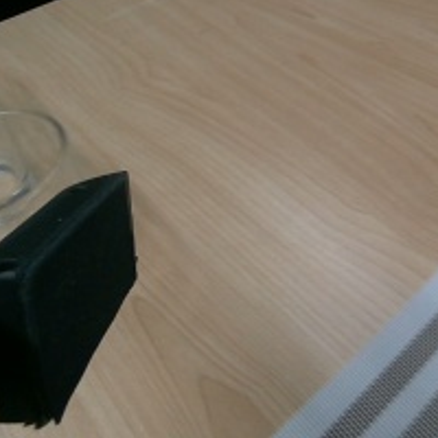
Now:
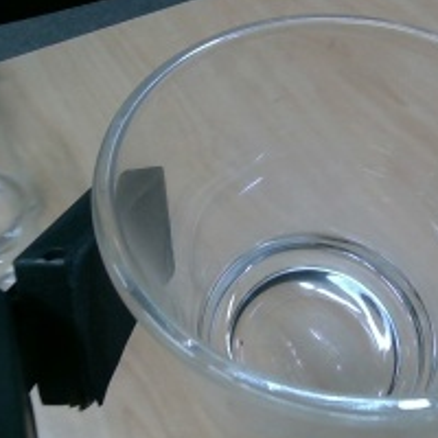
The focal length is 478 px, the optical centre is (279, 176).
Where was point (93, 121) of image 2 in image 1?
[44, 65]
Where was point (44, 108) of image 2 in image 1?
[1, 63]
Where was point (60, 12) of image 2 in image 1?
hidden
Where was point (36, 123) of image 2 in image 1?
out of view
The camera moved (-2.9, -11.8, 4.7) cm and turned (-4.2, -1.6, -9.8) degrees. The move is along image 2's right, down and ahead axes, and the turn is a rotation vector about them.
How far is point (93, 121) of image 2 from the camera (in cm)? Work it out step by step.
Same point in image 1: (44, 65)
Lens distortion: small
Without the rotation = (44, 65) rotated by (4.2, 1.6, 9.8) degrees = (81, -9)
Parallax in y = -9 - 121 = -130 px
Pixels from centre = -9 - 176 = -185 px
Depth = (focal length * move down - pixels from centre * move ahead) / parallax = (478 * (-11.8) - (-185) * 4.7) / (-130) = (-5640.4 - (-869.5)) / (-130) = -4770.9 / (-130) = 36.7 cm
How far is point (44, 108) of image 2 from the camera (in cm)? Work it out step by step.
Same point in image 1: (1, 63)
Lens distortion: small
Without the rotation = (1, 63) rotated by (4.2, 1.6, 9.8) degrees = (39, -18)
Parallax in y = -18 - 108 = -126 px
Pixels from centre = -18 - 176 = -194 px
Depth = (focal length * move down - pixels from centre * move ahead) / parallax = (478 * (-11.8) - (-194) * 4.7) / (-126) = (-5640.4 - (-911.8)) / (-126) = -4728.6 / (-126) = 37.5 cm
